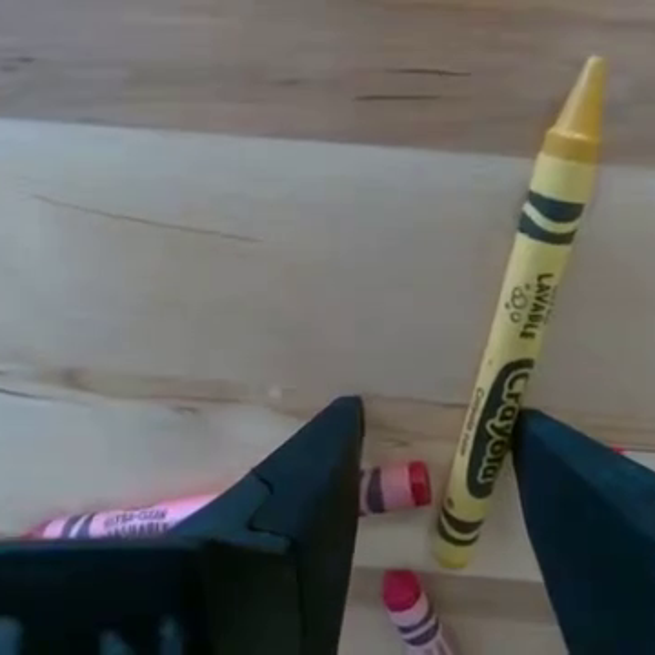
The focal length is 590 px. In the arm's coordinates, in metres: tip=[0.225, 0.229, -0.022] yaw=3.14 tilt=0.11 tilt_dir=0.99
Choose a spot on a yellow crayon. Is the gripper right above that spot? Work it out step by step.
Yellow crayon: at (519, 337)
Spot straight below the gripper: (452, 428)
Error right in the image: about 0.008 m
Error up in the image: about 0.025 m
Image right, in the arm's axes = (cos(yaw), sin(yaw)) = (cos(3.14), sin(3.14)) = (-1.000, 0.002)
Image up, in the arm's axes = (-sin(yaw), cos(yaw)) = (-0.002, -1.000)
Move = error right * image right + error up * image up = 0.008 * (-1.000, 0.002) + 0.025 * (-0.002, -1.000) = (-0.008, -0.025) m
Target = tip + move = (0.225, 0.229) + (-0.008, -0.025) = (0.217, 0.204) m
Length of the move = sqrt((-0.008)^2 + (-0.025)^2) = 0.026 m
Lined up (within 0.02 m)? 0.026 >= 0.02, so no
